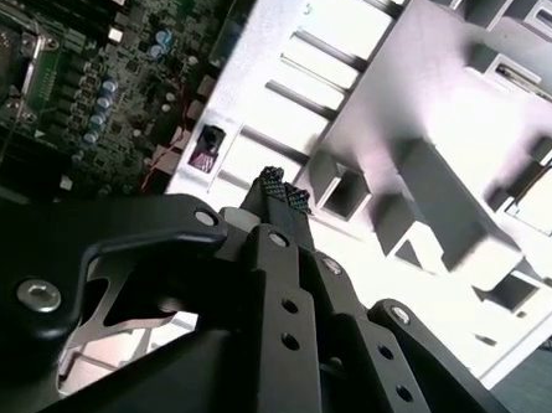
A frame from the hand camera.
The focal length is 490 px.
distance camera the surface at [99, 161]
Use m. Use a full sentence.
Answer: The distance between the camera and the surface at [99, 161] comes out to 0.357 m.
Determine the distance from the surface at [99, 161] to the surface at [381, 242]. Use m. Use a full sentence.
Answer: Between the surface at [99, 161] and the surface at [381, 242], the distance is 0.223 m.
How far does the camera sit from the surface at [66, 44] in m? Use a full sentence.
Answer: In camera coordinates, the surface at [66, 44] has a depth of 0.319 m.
distance camera the surface at [107, 292]
Use m. Use a full sentence.
Answer: Measured from the camera, the surface at [107, 292] is 0.093 m away.
How far is the surface at [191, 175] located from the surface at [145, 112] in m? Use a full sentence.
Answer: The Euclidean distance from the surface at [191, 175] to the surface at [145, 112] measures 0.159 m.
What distance is the surface at [145, 112] from the camera at in m? Use a full sentence.
Answer: The surface at [145, 112] has a depth from the camera of 0.342 m.
